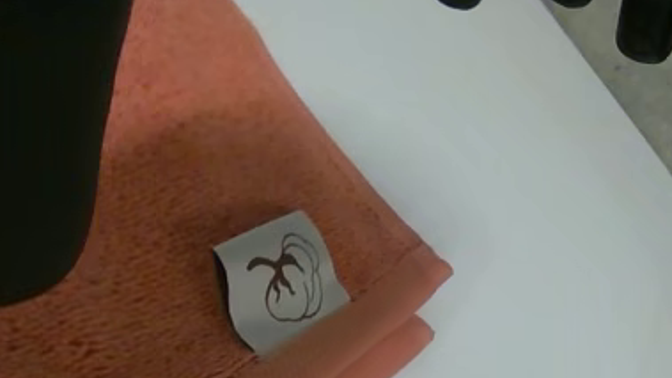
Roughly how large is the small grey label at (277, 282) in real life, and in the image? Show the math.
Actual size: about 3.3 cm
Endpoints: (254, 229), (301, 333)
Apparent size = sqrt((301 - 254)^2 + (333 - 229)^2) = 114 px
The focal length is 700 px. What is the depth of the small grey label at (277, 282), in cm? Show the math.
Distance from the camera = focal length * actual size / apparent size = 700 * 3.3 / 114 = 20.3 cm
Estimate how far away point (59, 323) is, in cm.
15.8
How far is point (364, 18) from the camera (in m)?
0.353
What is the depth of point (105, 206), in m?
0.181
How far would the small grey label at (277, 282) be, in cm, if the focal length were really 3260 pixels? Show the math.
Distance from the camera = focal length * actual size / apparent size = 3260 * 3.3 / 114 = 94.4 cm
